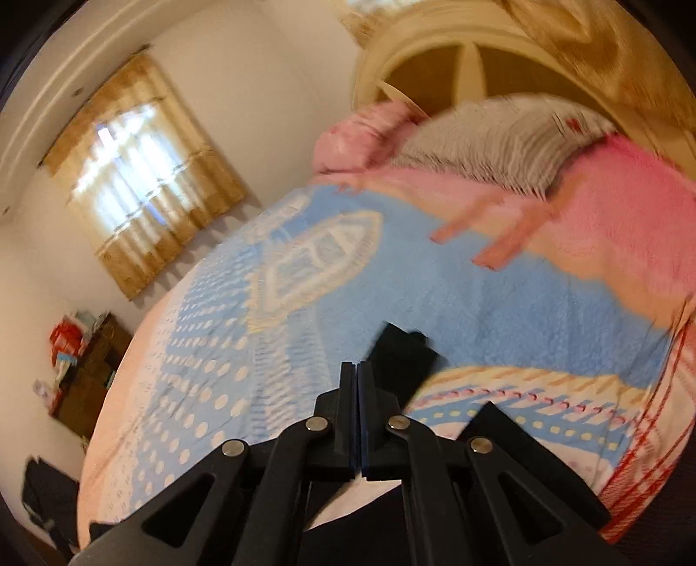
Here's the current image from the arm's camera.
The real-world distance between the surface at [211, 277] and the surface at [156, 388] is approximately 20.8 inches.
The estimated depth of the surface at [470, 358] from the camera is 7.9 inches.
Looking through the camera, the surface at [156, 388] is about 20.3 inches away.
